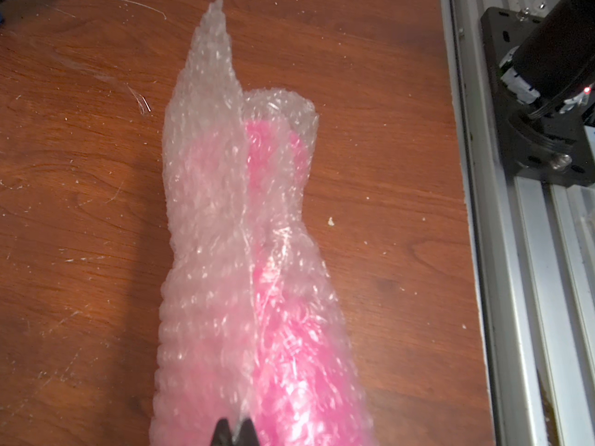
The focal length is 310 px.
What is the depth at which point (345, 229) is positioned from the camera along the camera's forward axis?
8.91 inches

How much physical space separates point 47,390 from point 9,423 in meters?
0.02

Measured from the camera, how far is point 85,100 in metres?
0.21

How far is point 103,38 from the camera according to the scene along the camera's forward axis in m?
0.24

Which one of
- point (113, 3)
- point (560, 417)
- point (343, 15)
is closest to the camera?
point (560, 417)

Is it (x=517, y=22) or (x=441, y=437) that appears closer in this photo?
(x=441, y=437)

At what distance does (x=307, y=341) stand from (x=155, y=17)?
0.29 meters

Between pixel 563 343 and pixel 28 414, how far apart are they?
12.64 inches

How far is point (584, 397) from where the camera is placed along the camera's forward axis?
22.0 cm

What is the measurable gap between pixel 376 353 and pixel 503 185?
6.81 inches

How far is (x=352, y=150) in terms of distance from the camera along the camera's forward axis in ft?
0.85

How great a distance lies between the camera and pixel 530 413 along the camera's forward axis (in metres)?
0.21

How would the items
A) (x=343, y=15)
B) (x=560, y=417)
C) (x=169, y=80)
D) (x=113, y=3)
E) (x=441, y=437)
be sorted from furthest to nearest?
1. (x=343, y=15)
2. (x=113, y=3)
3. (x=169, y=80)
4. (x=560, y=417)
5. (x=441, y=437)

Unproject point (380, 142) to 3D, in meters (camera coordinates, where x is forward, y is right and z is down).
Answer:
(0.270, 0.062, -0.058)

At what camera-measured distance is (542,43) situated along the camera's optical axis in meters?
0.29

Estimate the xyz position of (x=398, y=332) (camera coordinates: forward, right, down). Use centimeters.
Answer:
(20.4, 6.1, 6.5)

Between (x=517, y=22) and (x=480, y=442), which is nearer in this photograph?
(x=480, y=442)

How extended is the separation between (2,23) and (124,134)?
152 mm

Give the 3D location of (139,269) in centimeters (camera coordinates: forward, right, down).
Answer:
(17.4, -9.6, 2.7)

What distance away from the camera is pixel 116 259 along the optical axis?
0.567 ft

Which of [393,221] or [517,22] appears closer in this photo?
[393,221]

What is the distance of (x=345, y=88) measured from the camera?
0.29m

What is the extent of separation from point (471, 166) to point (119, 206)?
28.2 cm
